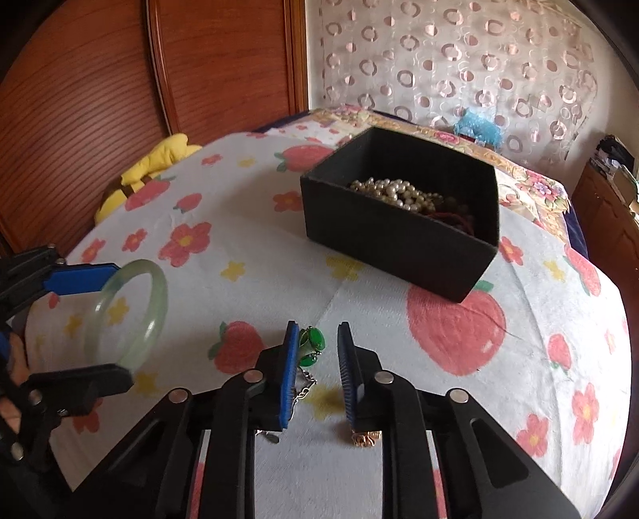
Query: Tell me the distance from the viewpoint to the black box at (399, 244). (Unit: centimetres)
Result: 14.4 centimetres.
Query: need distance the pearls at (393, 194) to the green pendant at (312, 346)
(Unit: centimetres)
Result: 13.0 centimetres.
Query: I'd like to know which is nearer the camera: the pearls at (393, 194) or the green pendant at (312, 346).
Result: The green pendant.
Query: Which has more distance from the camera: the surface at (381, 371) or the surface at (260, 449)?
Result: The surface at (260, 449).
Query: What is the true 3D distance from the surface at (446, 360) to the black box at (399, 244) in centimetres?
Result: 7.8 centimetres.
